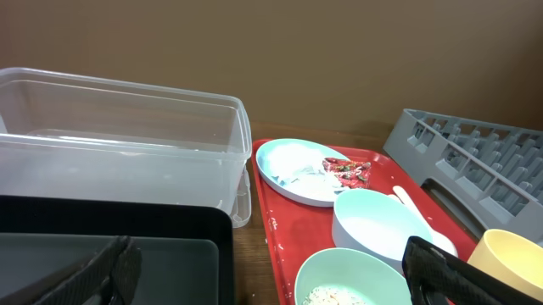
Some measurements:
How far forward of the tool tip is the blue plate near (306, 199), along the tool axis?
24.9 centimeters
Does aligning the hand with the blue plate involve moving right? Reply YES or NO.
YES
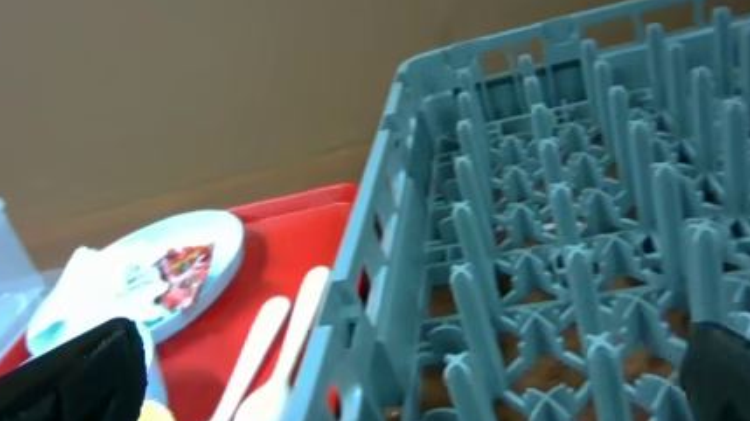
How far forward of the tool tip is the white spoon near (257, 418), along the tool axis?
15.2 centimeters
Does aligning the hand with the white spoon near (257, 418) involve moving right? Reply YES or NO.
NO
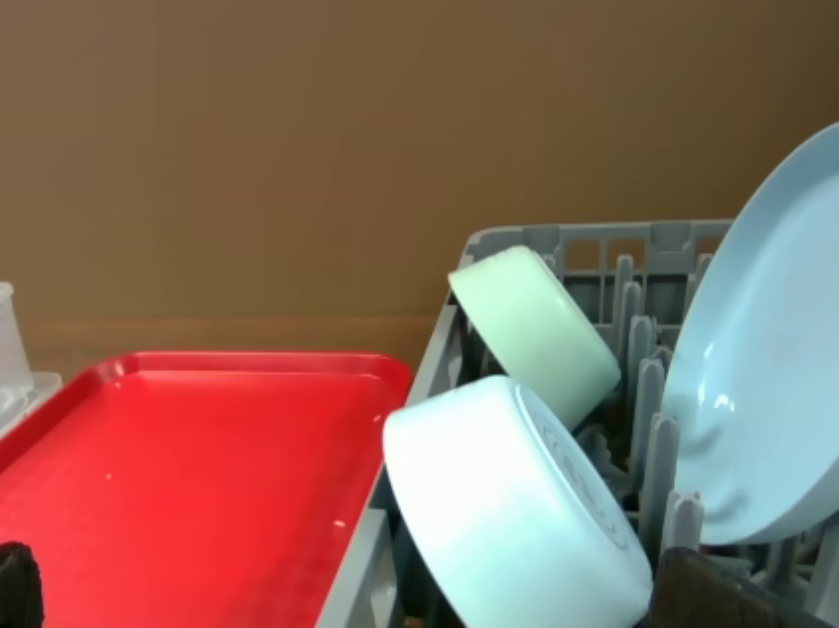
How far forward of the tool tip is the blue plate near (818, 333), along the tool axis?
18.9 centimeters
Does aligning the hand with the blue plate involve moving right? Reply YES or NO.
YES
